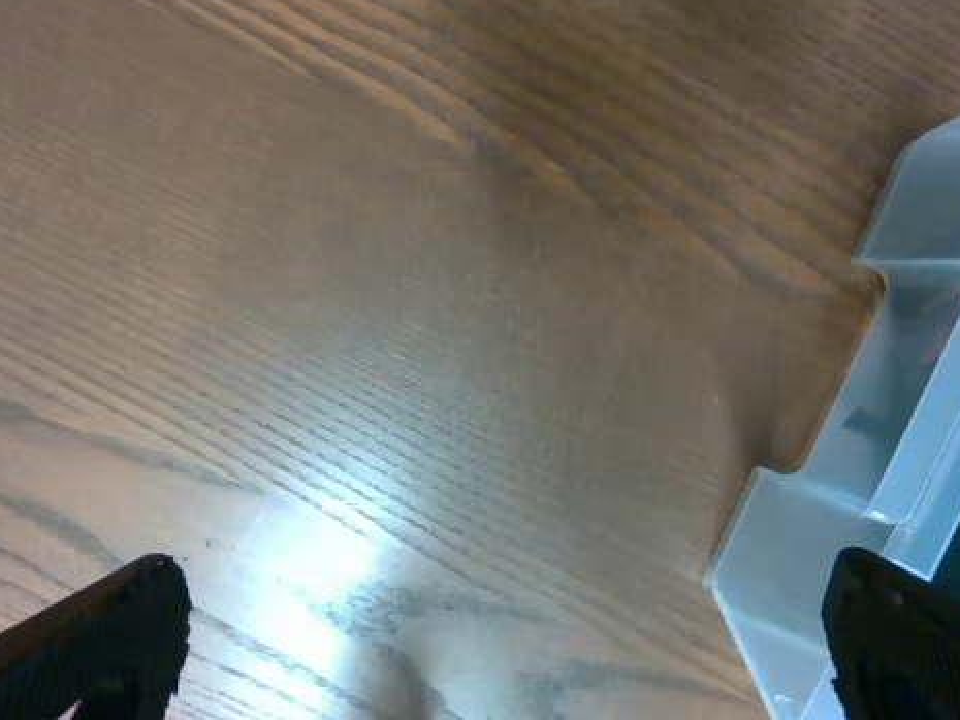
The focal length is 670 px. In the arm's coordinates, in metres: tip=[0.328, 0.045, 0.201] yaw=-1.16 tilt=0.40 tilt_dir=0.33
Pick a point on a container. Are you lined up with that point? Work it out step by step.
Container: pixel (892, 485)
Going straight down, the gripper lands at: (474, 396)
Offset right in the image ~ 0.122 m
Offset up in the image ~ -0.012 m
Image right, in the arm's axes = (cos(yaw), sin(yaw)) = (cos(-1.16), sin(-1.16)) = (0.399, -0.917)
Image up, in the arm's axes = (-sin(yaw), cos(yaw)) = (0.917, 0.399)
Move = offset right * image right + offset up * image up = 0.122 * (0.399, -0.917) + (-0.012) * (0.917, 0.399) = (0.038, -0.117) m
Goal = tip + move = (0.328, 0.045) + (0.038, -0.117) = (0.366, -0.072) m
Length of the move = sqrt(0.038**2 + (-0.117)**2) = 0.123 m
Lined up (within 0.02 m)? 0.123 >= 0.02, so no
